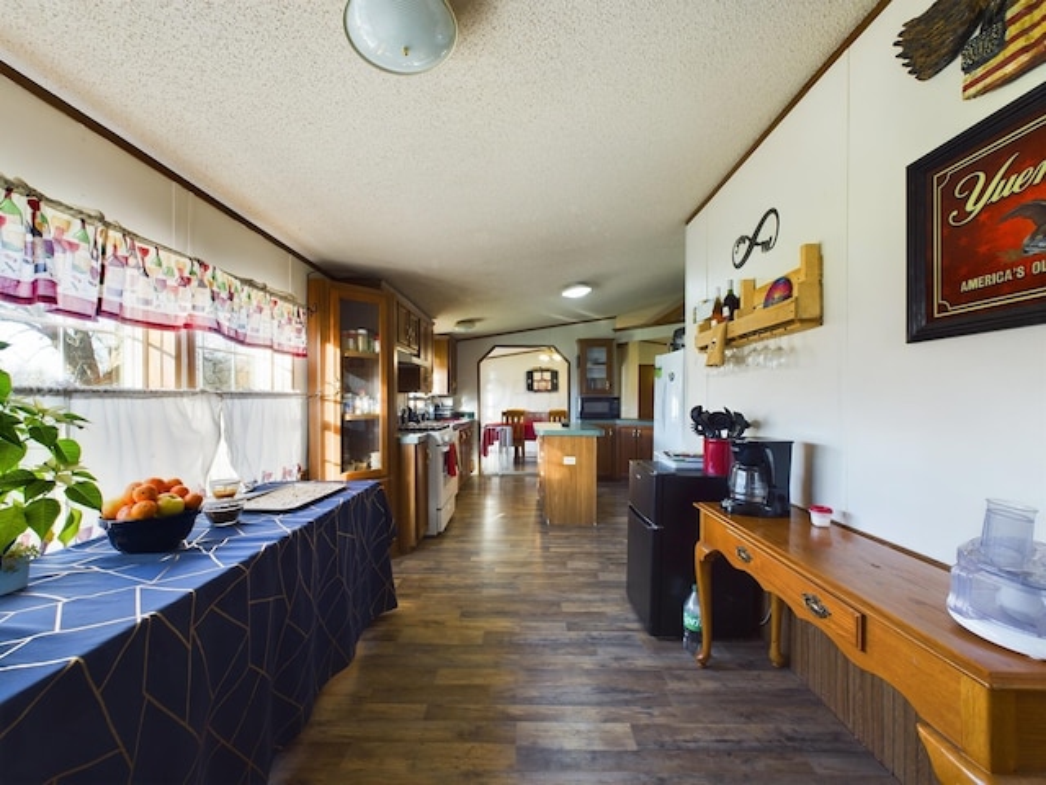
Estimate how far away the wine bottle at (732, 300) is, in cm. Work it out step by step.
Edges: (732, 280), (729, 320)
Physical size: about 21.8 cm
Size in the image = sqrt((732 - 729)^2 + (320 - 280)^2) = 40 px
Focal length: about 410 px
Depth = focal length * physical size / size in the image = 410 * 21.8 / 40 = 223.4 cm
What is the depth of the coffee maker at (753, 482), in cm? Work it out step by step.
Edges: (757, 439), (757, 516)
Physical size: about 30.3 cm
Size in the image = 516 - 439 = 77 px
Depth = focal length * physical size / size in the image = 410 * 30.3 / 77 = 161.3 cm
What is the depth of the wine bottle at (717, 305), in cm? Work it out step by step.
Edges: (716, 286), (718, 322)
Physical size: about 20.7 cm
Size in the image = sqrt((718 - 716)^2 + (322 - 286)^2) = 36 px
Depth = focal length * physical size / size in the image = 410 * 20.7 / 36 = 235.8 cm
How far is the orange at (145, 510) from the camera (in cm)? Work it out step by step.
Edges: (129, 512), (158, 508)
Physical size: about 8.5 cm
Size in the image = sqrt((158 - 129)^2 + (512 - 508)^2) = 29 px
Depth = focal length * physical size / size in the image = 410 * 8.5 / 29 = 120.2 cm
